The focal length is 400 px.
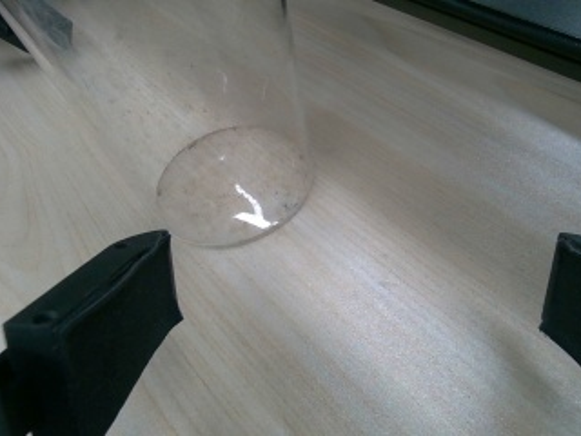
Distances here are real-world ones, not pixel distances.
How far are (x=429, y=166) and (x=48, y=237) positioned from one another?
0.154 m

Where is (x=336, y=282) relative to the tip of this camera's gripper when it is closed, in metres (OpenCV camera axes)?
(-0.002, 0.015, 0.021)

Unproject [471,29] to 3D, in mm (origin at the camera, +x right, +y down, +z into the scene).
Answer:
(96, -100, 202)

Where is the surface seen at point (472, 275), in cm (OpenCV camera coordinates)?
(6.0, 1.9, 12.5)

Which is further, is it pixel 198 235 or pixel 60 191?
pixel 60 191

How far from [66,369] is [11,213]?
5.69 inches

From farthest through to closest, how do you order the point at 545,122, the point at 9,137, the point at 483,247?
the point at 9,137 → the point at 545,122 → the point at 483,247

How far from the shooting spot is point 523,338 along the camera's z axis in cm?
11.1

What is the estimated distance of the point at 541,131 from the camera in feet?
0.509

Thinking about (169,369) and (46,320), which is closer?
(46,320)

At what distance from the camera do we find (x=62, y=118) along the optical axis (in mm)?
206

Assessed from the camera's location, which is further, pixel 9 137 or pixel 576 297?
pixel 9 137

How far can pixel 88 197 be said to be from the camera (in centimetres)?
17.2

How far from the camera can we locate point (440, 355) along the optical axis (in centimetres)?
11.3

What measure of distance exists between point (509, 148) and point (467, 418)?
0.105 meters

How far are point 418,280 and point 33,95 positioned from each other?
0.724ft

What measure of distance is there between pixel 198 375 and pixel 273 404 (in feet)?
0.082

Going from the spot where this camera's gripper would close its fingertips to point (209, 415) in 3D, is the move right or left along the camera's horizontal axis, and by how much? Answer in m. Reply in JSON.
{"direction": "left", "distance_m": 0.040}

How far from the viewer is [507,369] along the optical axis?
0.108 meters

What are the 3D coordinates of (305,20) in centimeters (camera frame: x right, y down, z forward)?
(1.0, -11.5, 22.8)

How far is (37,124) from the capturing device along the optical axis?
0.206 m

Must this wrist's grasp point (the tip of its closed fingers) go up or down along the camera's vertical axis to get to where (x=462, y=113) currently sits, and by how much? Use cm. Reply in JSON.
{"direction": "up", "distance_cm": 5.2}

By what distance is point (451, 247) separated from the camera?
13.2 cm

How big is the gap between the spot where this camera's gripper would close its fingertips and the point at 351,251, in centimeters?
2.7

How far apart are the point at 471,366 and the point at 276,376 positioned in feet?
0.186

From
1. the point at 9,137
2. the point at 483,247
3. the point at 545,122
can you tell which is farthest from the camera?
the point at 9,137

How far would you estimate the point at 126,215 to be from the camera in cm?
16.3
